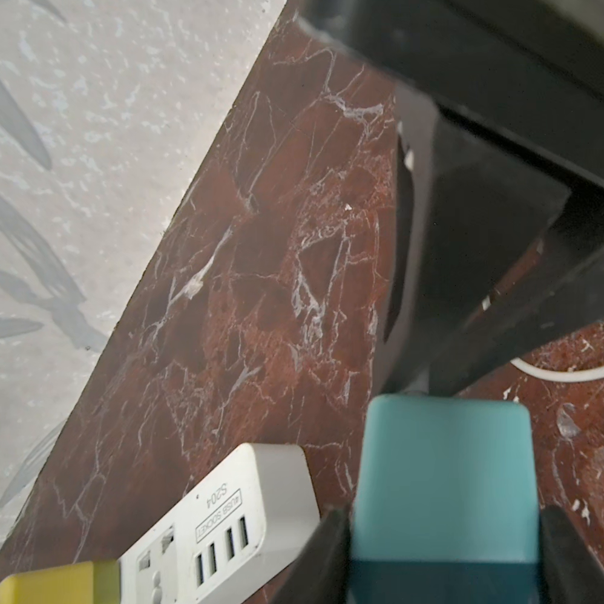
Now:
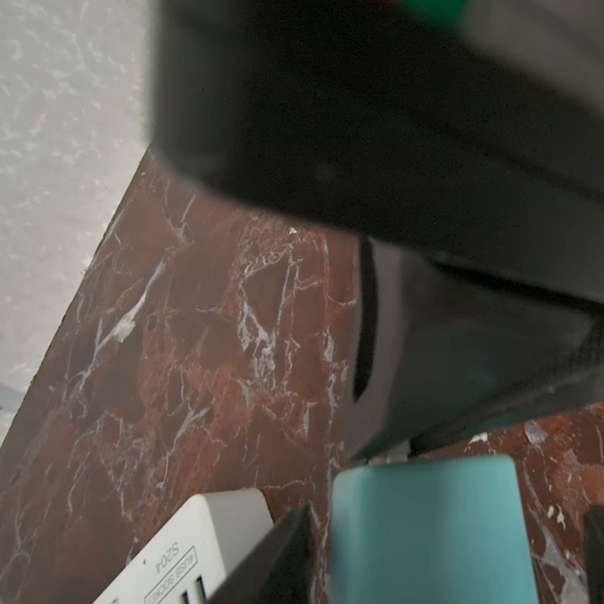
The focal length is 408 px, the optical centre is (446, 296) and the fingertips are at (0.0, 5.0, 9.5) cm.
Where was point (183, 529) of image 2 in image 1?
[232, 473]
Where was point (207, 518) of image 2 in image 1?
[253, 465]
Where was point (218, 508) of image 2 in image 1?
[263, 458]
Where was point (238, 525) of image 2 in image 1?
[280, 477]
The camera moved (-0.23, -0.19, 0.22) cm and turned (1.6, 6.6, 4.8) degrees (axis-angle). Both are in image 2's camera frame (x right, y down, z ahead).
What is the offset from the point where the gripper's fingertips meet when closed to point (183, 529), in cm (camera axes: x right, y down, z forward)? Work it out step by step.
In image 1: (232, 473)
Lens distortion: small
With the camera's turn undone = (232, 473) rotated by (-1.6, -6.6, -4.8) degrees = (182, 521)
Disparity in y = 521 - 529 = -8 px, too small to triangulate
Depth ≈ 17.8 cm
Right of the camera ≈ -11.5 cm
Down from the camera ≈ 9.5 cm
Offset = (right, down, depth) - fingertips = (-11.5, 9.5, 17.8) - (0.0, 5.0, 9.5) = (-11.5, 4.5, 8.3) cm
Between the fingers? no
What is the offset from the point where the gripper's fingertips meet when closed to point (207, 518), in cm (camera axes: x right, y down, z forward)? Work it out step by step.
In image 1: (253, 465)
Lens distortion: small
With the camera's turn undone = (253, 465) rotated by (-1.6, -6.6, -4.8) degrees = (206, 509)
Disparity in y = 509 - 518 = -9 px, too small to triangulate
Depth ≈ 17.4 cm
Right of the camera ≈ -10.2 cm
Down from the camera ≈ 8.9 cm
Offset = (right, down, depth) - fingertips = (-10.2, 8.9, 17.4) - (0.0, 5.0, 9.5) = (-10.2, 3.9, 7.9) cm
Between the fingers? no
